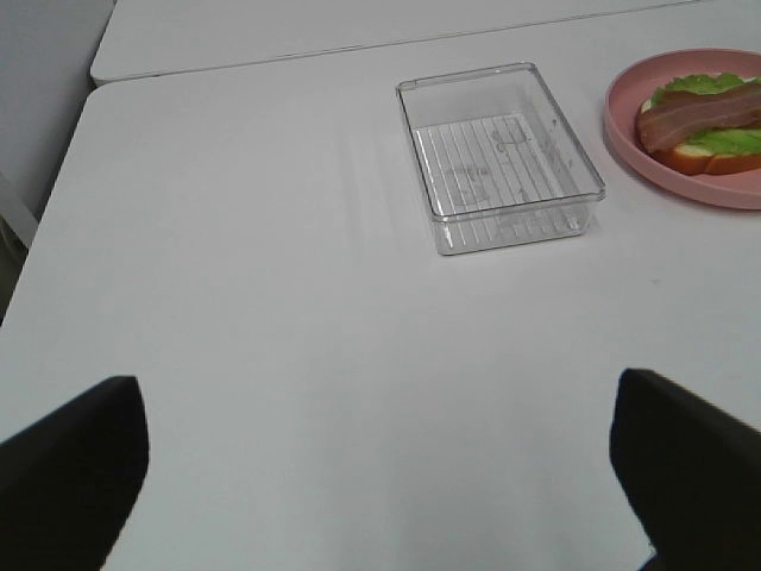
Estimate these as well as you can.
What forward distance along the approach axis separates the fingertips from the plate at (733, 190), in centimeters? Approximately 34.6 cm.
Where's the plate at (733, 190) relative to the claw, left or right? Right.
